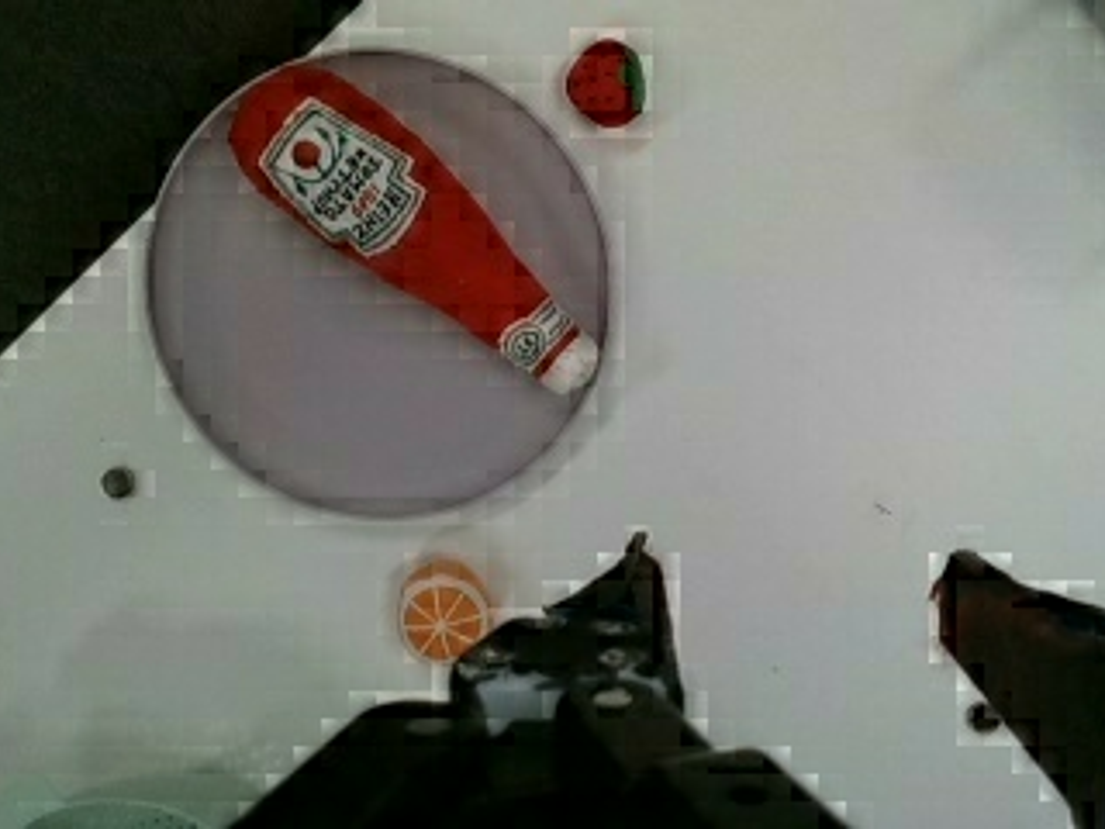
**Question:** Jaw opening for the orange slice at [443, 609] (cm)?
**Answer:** 3.9 centimetres.

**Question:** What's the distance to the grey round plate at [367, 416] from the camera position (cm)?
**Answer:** 49.1 centimetres.

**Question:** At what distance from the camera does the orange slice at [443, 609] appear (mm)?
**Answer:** 493 millimetres.

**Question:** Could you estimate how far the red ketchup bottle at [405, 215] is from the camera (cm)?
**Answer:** 45.0 centimetres.

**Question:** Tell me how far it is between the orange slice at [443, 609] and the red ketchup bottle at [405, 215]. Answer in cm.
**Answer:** 18.0 centimetres.

